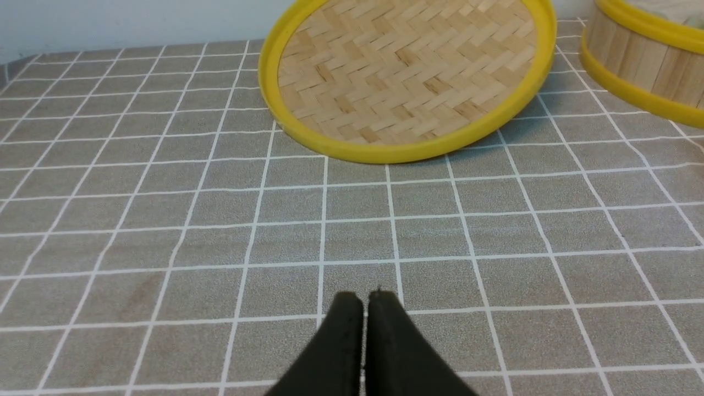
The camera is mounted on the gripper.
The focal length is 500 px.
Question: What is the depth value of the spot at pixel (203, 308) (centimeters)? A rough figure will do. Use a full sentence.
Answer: Looking through the camera, the spot at pixel (203, 308) is about 29 centimeters away.

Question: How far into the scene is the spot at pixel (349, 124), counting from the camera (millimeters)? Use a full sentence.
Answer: Seen from the camera, the spot at pixel (349, 124) lies at a depth of 417 millimeters.

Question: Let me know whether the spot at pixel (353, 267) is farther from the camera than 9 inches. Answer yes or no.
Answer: yes

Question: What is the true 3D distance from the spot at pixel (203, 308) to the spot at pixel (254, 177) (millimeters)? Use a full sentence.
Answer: In the real scene, the spot at pixel (203, 308) and the spot at pixel (254, 177) are separated by 123 millimeters, point to point.

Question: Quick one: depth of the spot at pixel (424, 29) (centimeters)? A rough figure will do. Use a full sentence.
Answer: From the lens, the spot at pixel (424, 29) is about 48 centimeters away.

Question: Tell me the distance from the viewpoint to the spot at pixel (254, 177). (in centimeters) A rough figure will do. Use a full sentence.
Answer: The estimated depth of the spot at pixel (254, 177) from the camera is 38 centimeters.

